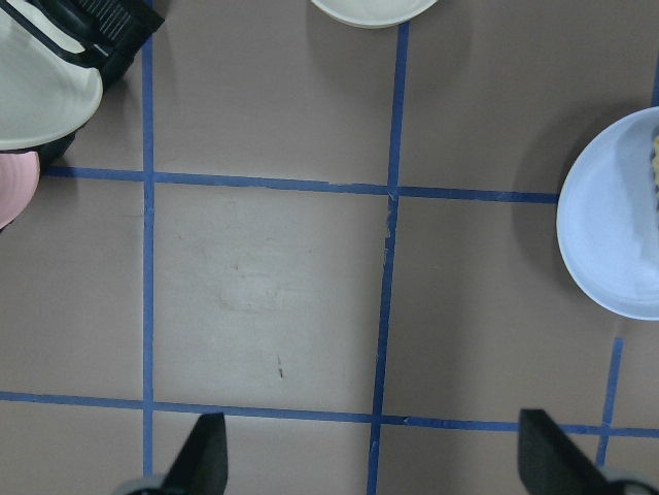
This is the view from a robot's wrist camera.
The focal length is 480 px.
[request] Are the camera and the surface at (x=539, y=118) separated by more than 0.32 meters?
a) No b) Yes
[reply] b
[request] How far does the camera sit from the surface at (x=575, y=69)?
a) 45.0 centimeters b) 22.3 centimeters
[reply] a
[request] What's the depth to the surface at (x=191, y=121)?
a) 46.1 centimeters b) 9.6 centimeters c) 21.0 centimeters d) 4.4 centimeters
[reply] a
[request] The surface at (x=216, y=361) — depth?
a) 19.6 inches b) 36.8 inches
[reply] a
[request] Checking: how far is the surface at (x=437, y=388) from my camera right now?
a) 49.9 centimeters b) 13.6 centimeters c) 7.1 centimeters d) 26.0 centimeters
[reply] a
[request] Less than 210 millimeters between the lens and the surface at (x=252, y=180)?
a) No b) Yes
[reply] a
